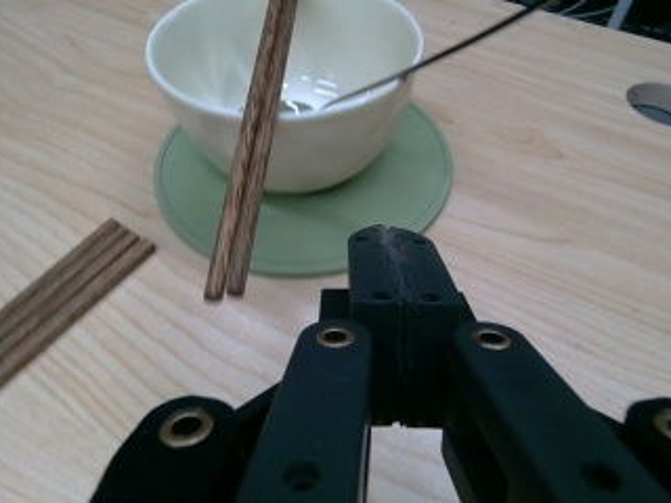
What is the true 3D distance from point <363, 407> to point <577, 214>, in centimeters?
I get 21.3 centimeters.

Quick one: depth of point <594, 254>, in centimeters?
About 21.2 centimeters from the camera.

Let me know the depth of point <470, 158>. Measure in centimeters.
About 25.5 centimeters.

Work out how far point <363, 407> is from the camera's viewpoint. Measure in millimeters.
Somewhere near 56 millimeters.

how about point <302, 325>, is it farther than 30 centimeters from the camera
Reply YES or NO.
NO

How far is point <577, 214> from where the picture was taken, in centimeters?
22.8 centimeters, roughly.

